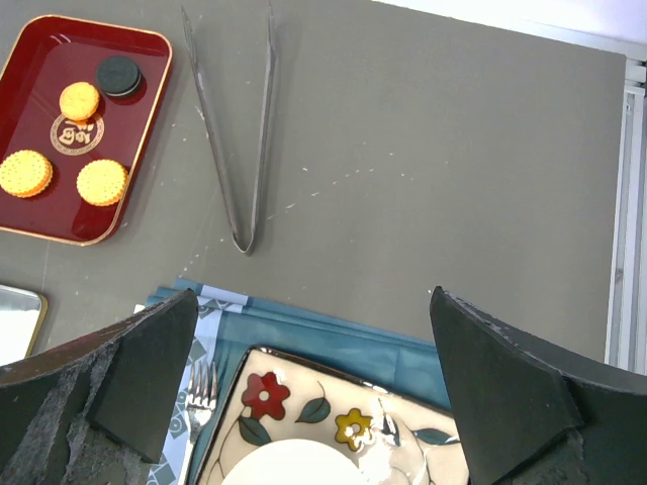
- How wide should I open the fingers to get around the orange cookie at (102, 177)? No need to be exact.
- 48 mm
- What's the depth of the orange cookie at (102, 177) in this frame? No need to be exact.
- 385 mm
